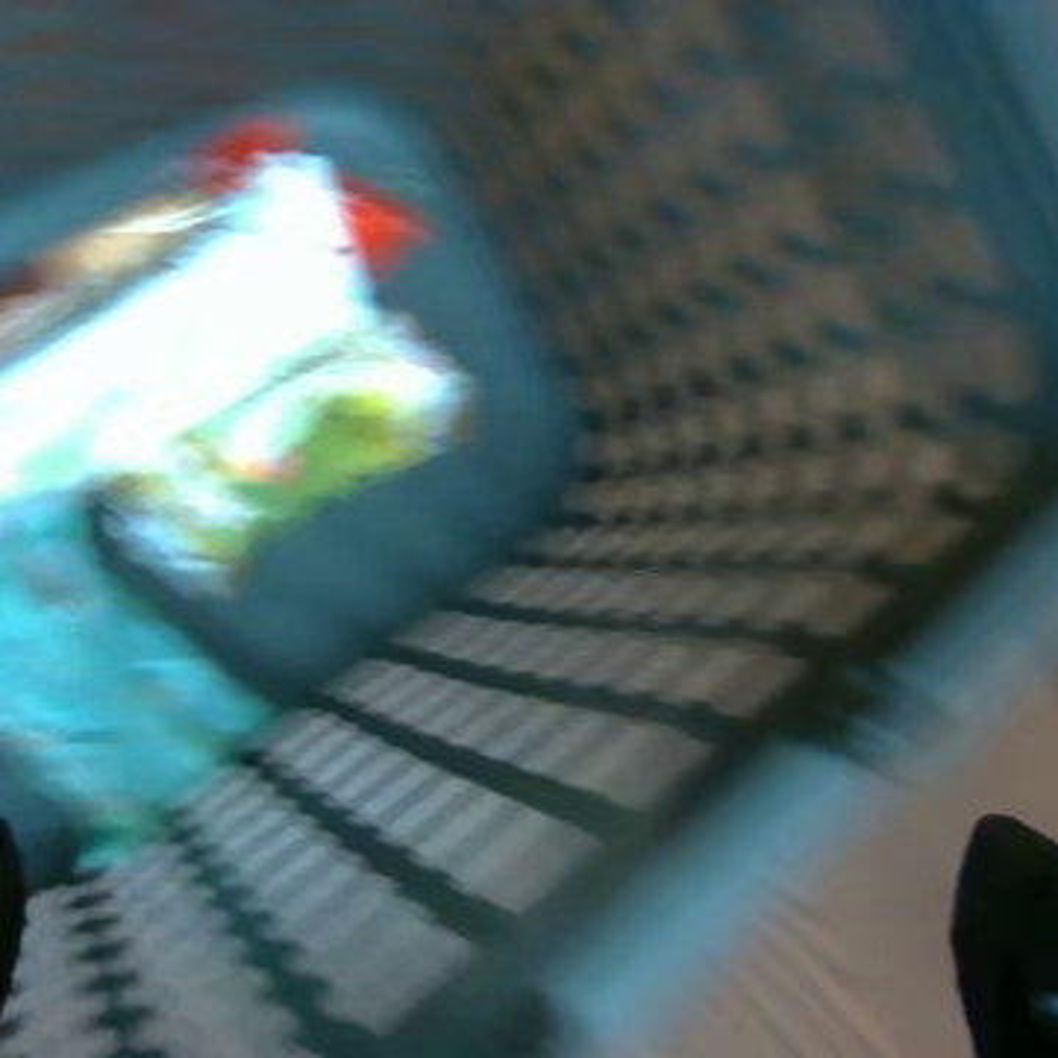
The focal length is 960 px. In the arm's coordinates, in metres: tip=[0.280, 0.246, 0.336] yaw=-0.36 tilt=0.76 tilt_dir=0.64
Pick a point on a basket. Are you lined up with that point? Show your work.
Basket: pixel (794, 283)
Going straight down, the gripper lands at: (114, 729)
Error right in the image ≈ 0.197 m
Error up in the image ≈ 0.156 m
Image right, in the arm's axes = (cos(yaw), sin(yaw)) = (cos(-0.36), sin(-0.36)) = (0.936, -0.352)
Image up, in the arm's axes = (-sin(yaw), cos(yaw)) = (0.352, 0.936)
Move = error right * image right + error up * image up = 0.197 * (0.936, -0.352) + 0.156 * (0.352, 0.936) = (0.239, 0.077) m
New position = tip + move = (0.280, 0.246) + (0.239, 0.077) = (0.519, 0.323) m
Length of the move = sqrt(0.239^2 + 0.077^2) = 0.251 m
Lined up (within 0.02 m)? 0.251 >= 0.02, so no
